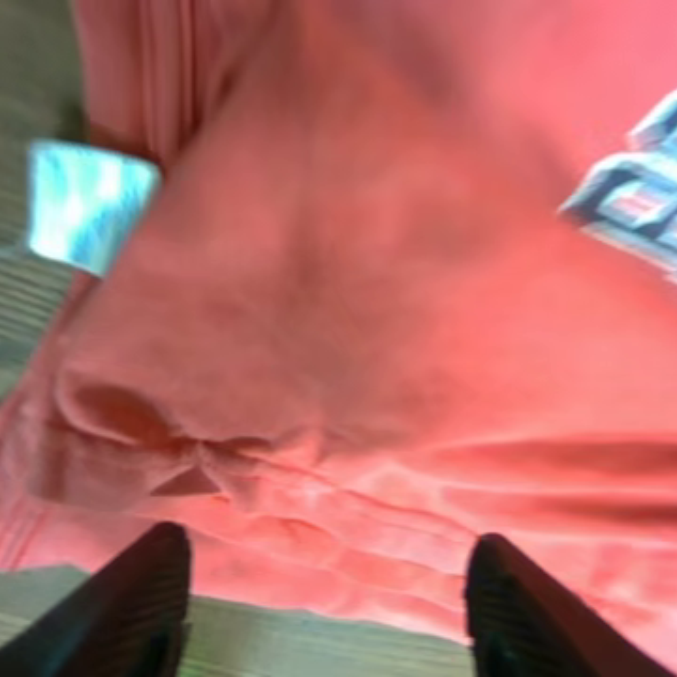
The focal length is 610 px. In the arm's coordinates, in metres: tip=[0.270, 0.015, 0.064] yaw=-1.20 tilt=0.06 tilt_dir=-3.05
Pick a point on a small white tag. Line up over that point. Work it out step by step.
Small white tag: at (94, 185)
Where the gripper would land: (335, 327)
Offset right in the image ≈ -0.056 m
Offset up in the image ≈ 0.038 m
Image right, in the arm's axes = (cos(yaw), sin(yaw)) = (cos(-1.20), sin(-1.20)) = (0.362, -0.932)
Image up, in the arm's axes = (-sin(yaw), cos(yaw)) = (0.932, 0.362)
Move = offset right * image right + offset up * image up = -0.056 * (0.362, -0.932) + 0.038 * (0.932, 0.362) = (0.015, 0.066) m
Goal = tip + move = (0.270, 0.015) + (0.015, 0.066) = (0.285, 0.081) m
Length of the move = sqrt(0.015^2 + 0.066^2) = 0.068 m
Already lined up (within 0.02 m)? 0.068 >= 0.02, so no
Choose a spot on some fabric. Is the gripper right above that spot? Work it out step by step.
Fabric: at (392, 360)
Where the gripper would land: (335, 327)
Offset right in the image ≈ 0.016 m
Offset up in the image ≈ -0.009 m
Image right, in the arm's axes = (cos(yaw), sin(yaw)) = (cos(-1.20), sin(-1.20)) = (0.362, -0.932)
Image up, in the arm's axes = (-sin(yaw), cos(yaw)) = (0.932, 0.362)
Move = offset right * image right + offset up * image up = 0.016 * (0.362, -0.932) + (-0.009) * (0.932, 0.362) = (-0.003, -0.018) m
Goal = tip + move = (0.270, 0.015) + (-0.003, -0.018) = (0.267, -0.003) m
Length of the move = sqrt((-0.003)^2 + (-0.018)^2) = 0.018 m
Lined up (within 0.02 m)? 0.018 < 0.02, so yes
